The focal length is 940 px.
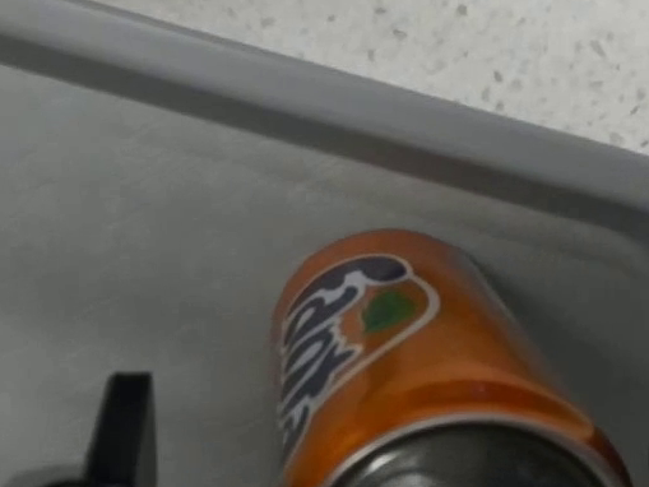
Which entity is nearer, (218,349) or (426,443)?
(426,443)

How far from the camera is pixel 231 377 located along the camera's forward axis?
0.806 feet

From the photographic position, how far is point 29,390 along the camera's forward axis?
24.3 cm

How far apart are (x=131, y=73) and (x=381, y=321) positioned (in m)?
0.086

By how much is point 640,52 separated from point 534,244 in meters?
0.050

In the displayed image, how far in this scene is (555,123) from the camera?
0.235 meters

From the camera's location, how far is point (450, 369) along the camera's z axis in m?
0.151

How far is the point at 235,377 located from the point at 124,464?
0.122 metres

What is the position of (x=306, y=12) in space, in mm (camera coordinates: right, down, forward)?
(-5, -54, 225)

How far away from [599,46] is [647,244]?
0.049 m

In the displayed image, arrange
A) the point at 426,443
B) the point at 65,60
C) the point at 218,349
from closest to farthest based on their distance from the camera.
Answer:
1. the point at 426,443
2. the point at 65,60
3. the point at 218,349

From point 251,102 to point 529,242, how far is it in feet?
0.260

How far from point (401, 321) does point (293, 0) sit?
90 millimetres

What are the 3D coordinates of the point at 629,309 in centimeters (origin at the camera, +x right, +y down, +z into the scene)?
(7.7, 1.7, 24.7)

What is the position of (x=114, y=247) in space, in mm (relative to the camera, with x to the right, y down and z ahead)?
(-54, 1, 235)

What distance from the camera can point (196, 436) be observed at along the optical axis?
24.9 centimetres

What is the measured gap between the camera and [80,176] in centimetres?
22.9

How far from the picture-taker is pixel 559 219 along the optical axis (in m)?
0.239

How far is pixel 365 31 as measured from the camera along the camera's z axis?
0.227 metres

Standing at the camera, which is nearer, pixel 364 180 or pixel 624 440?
pixel 364 180

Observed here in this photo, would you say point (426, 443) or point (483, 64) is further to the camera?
point (483, 64)

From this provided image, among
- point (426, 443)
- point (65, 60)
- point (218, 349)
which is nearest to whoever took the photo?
point (426, 443)

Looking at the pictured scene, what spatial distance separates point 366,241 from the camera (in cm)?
22.7
